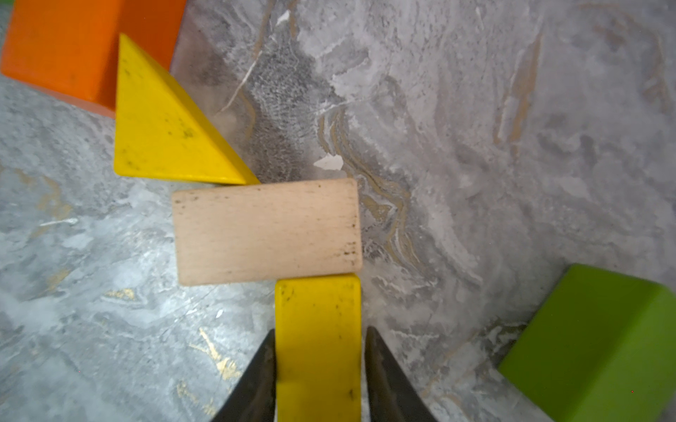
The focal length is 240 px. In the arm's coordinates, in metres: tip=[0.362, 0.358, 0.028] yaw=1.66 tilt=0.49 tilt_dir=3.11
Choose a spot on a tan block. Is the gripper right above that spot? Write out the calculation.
Tan block: at (267, 232)
Where the gripper would land: (325, 342)
Error right in the picture ≈ -0.020 m
Error up in the picture ≈ 0.042 m
Picture right, in the arm's axes = (cos(yaw), sin(yaw)) = (cos(1.66), sin(1.66)) = (-0.089, 0.996)
Picture up, in the arm's axes = (-sin(yaw), cos(yaw)) = (-0.996, -0.089)
Move = error right × picture right + error up × picture up = -0.020 × (-0.089, 0.996) + 0.042 × (-0.996, -0.089) = (-0.040, -0.024) m
New position = tip + move = (0.362, 0.358) + (-0.040, -0.024) = (0.322, 0.334) m
Distance to move = √((-0.040)² + (-0.024)²) = 0.047 m
Lined up (within 0.02 m)? 0.047 ≥ 0.02, so no
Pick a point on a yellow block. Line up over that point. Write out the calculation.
Yellow block: at (317, 311)
Where the gripper would land: (325, 342)
Error right in the picture ≈ -0.004 m
Error up in the picture ≈ 0.019 m
Picture right, in the arm's axes = (cos(yaw), sin(yaw)) = (cos(1.66), sin(1.66)) = (-0.089, 0.996)
Picture up, in the arm's axes = (-sin(yaw), cos(yaw)) = (-0.996, -0.089)
Move = error right × picture right + error up × picture up = -0.004 × (-0.089, 0.996) + 0.019 × (-0.996, -0.089) = (-0.019, -0.006) m
New position = tip + move = (0.362, 0.358) + (-0.019, -0.006) = (0.343, 0.352) m
Distance to move = √((-0.019)² + (-0.006)²) = 0.01992 m
Lined up before moving (within 0.02 m)? 0.01992 < 0.02, so yes
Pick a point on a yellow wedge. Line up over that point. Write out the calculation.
Yellow wedge: at (161, 136)
Where the gripper would land: (325, 342)
Error right in the picture ≈ -0.053 m
Error up in the picture ≈ 0.070 m
Picture right, in the arm's axes = (cos(yaw), sin(yaw)) = (cos(1.66), sin(1.66)) = (-0.089, 0.996)
Picture up, in the arm's axes = (-sin(yaw), cos(yaw)) = (-0.996, -0.089)
Move = error right × picture right + error up × picture up = -0.053 × (-0.089, 0.996) + 0.070 × (-0.996, -0.089) = (-0.065, -0.059) m
New position = tip + move = (0.362, 0.358) + (-0.065, -0.059) = (0.297, 0.299) m
Distance to move = √((-0.065)² + (-0.059)²) = 0.088 m
Lined up before moving (within 0.02 m)? 0.088 ≥ 0.02, so no
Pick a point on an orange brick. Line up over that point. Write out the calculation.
Orange brick: at (63, 44)
Where the gripper would land: (325, 342)
Error right in the picture ≈ -0.081 m
Error up in the picture ≈ 0.096 m
Picture right, in the arm's axes = (cos(yaw), sin(yaw)) = (cos(1.66), sin(1.66)) = (-0.089, 0.996)
Picture up, in the arm's axes = (-sin(yaw), cos(yaw)) = (-0.996, -0.089)
Move = error right × picture right + error up × picture up = -0.081 × (-0.089, 0.996) + 0.096 × (-0.996, -0.089) = (-0.088, -0.089) m
New position = tip + move = (0.362, 0.358) + (-0.088, -0.089) = (0.274, 0.269) m
Distance to move = √((-0.088)² + (-0.089)²) = 0.125 m
Lined up before moving (within 0.02 m)? 0.125 ≥ 0.02, so no
